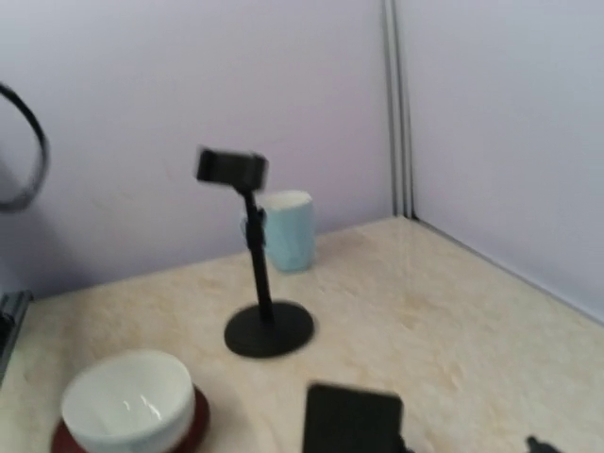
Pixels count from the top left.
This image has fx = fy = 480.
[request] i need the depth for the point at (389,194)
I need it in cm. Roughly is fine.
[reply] Roughly 98 centimetres.
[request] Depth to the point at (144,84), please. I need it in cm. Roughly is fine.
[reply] Close to 75 centimetres.
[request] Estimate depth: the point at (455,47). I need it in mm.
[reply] Its depth is about 721 millimetres.
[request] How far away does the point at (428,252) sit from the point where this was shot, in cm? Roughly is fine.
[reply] Somewhere near 77 centimetres.
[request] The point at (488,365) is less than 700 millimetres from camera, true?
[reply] yes
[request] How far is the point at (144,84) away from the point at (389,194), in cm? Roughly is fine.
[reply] About 52 centimetres, straight-line.
